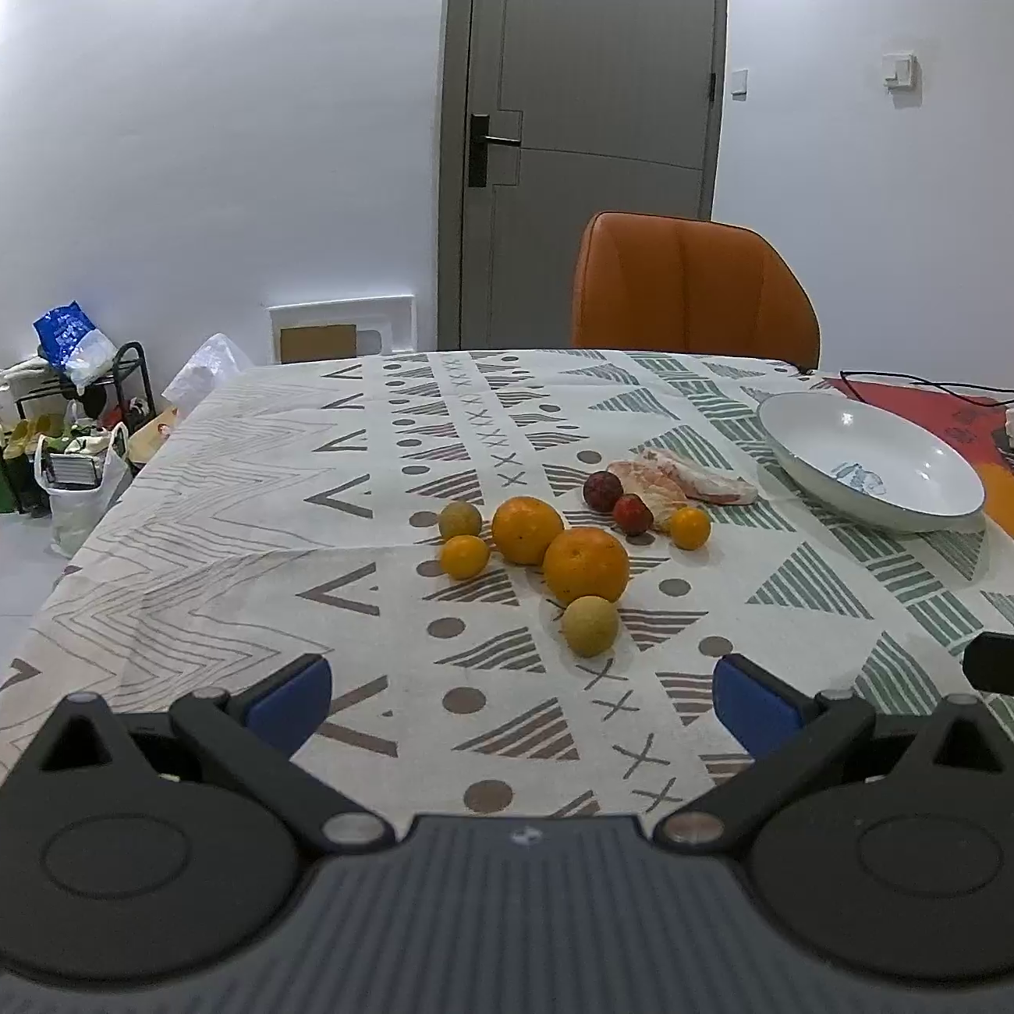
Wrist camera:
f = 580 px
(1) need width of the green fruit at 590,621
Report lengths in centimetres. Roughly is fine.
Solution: 3 cm.
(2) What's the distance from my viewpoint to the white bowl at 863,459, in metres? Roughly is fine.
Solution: 0.46 m.
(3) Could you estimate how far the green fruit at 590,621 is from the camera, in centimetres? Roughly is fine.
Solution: 26 cm.
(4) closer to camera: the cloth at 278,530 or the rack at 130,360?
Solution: The cloth.
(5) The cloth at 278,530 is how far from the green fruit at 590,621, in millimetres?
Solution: 199 mm.
